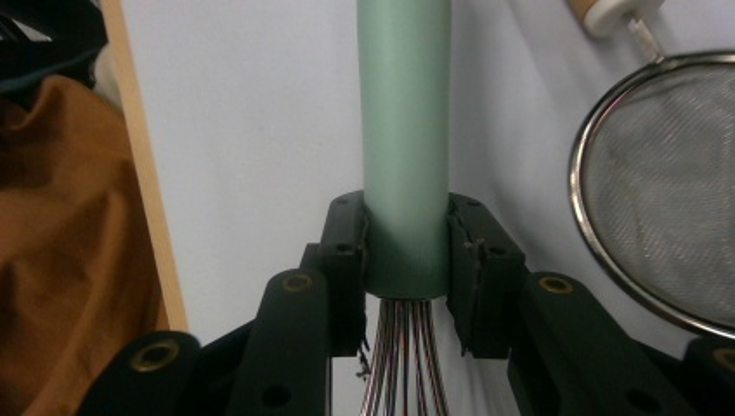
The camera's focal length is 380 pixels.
Question: Depth estimate for the spot at pixel 543,54, please. Measure in millimetres.
Answer: around 127 mm

Question: Is the spot at pixel 318,286 or the spot at pixel 51,227 the nearer one?
Answer: the spot at pixel 318,286

Question: Given the spot at pixel 137,118 and the spot at pixel 472,78, return the one closer to the camera.
Answer: the spot at pixel 472,78

Question: Depth order question: does the spot at pixel 40,397 come after the spot at pixel 657,113 going away from the camera? Yes or no?
Answer: yes

